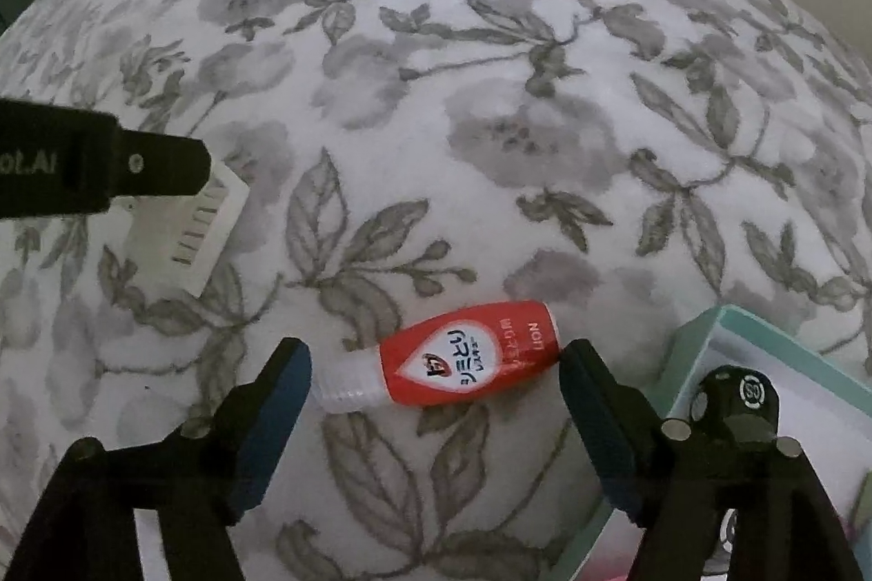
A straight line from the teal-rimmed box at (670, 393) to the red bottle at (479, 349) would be 2.3 inches long.
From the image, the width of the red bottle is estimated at 1.0 inches.
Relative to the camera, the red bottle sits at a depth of 4.7 inches.
